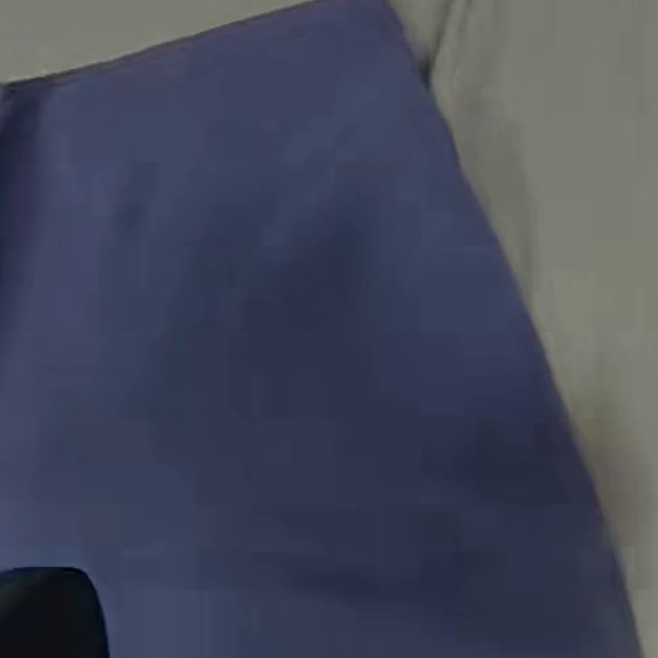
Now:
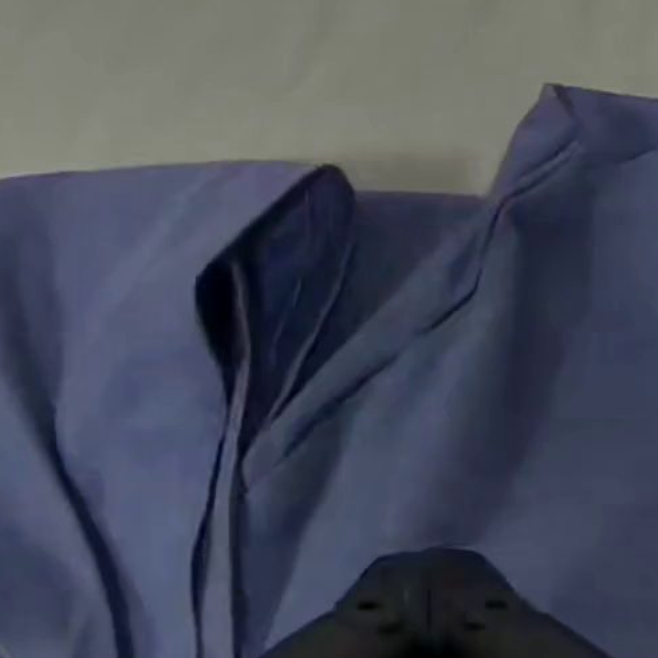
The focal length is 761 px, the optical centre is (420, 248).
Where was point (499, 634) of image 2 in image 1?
on the gripper
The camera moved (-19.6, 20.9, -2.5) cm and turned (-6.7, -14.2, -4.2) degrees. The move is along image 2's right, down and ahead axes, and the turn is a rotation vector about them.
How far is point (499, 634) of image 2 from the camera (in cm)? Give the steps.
Same point in image 1: it moves with the camera, so can't triangulate
Depth by eye ≈ 8.0 cm
